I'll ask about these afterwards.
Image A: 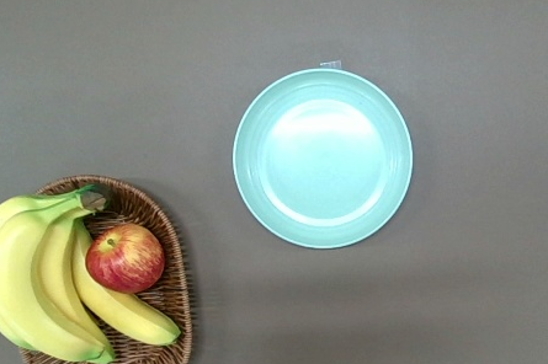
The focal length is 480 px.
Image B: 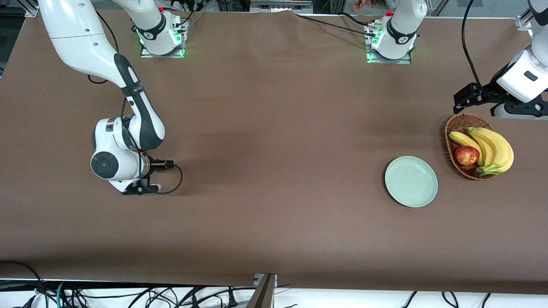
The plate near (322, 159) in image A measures 198 millimetres across.
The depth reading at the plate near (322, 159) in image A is 544 millimetres.
